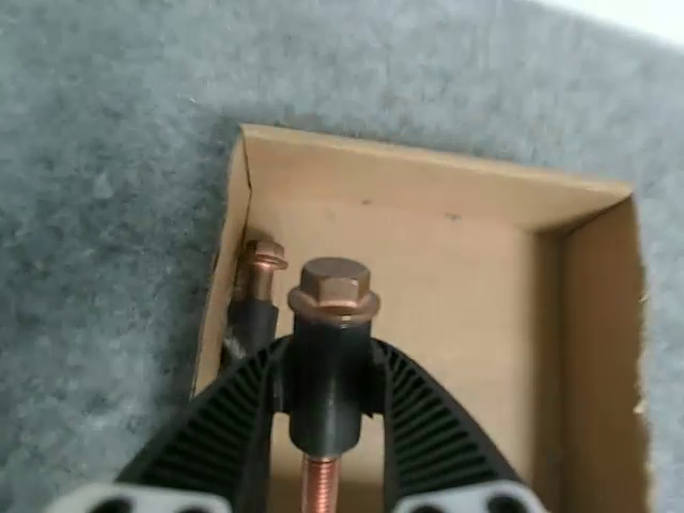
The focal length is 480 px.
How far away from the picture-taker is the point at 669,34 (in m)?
0.29

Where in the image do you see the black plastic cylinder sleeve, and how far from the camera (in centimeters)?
[328, 397], 11.6 centimeters

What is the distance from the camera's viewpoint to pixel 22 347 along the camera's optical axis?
20.0 cm

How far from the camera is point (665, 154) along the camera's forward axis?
10.87 inches

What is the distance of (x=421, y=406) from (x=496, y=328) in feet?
0.47

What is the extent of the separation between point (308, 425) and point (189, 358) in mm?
108

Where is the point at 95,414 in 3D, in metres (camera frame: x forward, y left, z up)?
(0.198, 0.106, -0.064)

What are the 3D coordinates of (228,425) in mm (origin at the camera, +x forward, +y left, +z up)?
(91, 24, -32)

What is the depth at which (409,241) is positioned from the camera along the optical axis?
9.32 inches

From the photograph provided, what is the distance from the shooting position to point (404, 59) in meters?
0.27

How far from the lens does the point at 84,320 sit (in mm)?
206

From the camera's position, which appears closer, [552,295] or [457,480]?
[457,480]

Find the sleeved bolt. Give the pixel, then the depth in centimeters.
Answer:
(326, 374), 11.5 centimeters

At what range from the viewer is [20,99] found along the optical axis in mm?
225

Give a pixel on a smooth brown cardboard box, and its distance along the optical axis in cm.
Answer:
[428,182], 20.9 cm

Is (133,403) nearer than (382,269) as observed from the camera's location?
Yes

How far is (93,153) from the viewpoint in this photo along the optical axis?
22.4cm

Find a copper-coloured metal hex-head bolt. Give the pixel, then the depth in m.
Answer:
[333,290], 0.112 m

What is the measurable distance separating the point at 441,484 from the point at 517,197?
0.16m

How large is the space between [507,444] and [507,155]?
0.14 meters

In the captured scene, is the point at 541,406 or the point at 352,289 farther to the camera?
the point at 541,406
